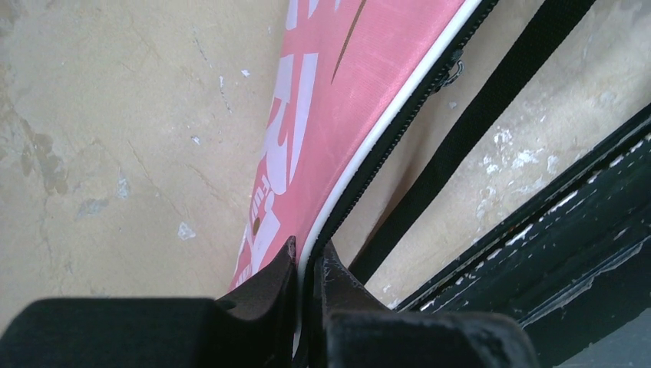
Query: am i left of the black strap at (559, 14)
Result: Yes.
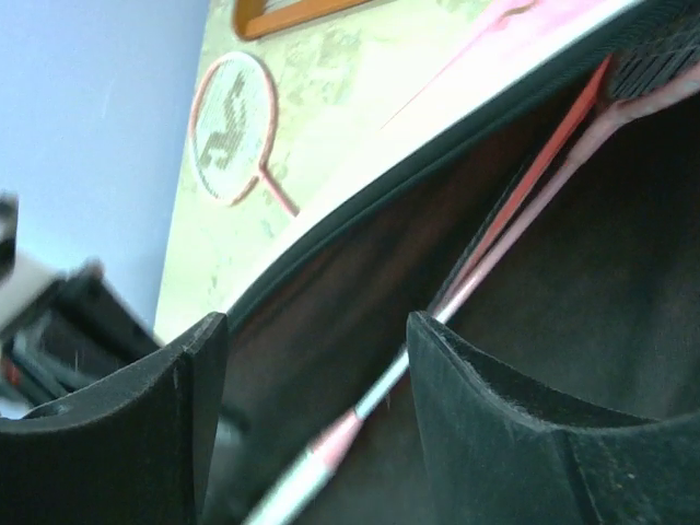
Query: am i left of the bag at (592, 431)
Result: Yes.
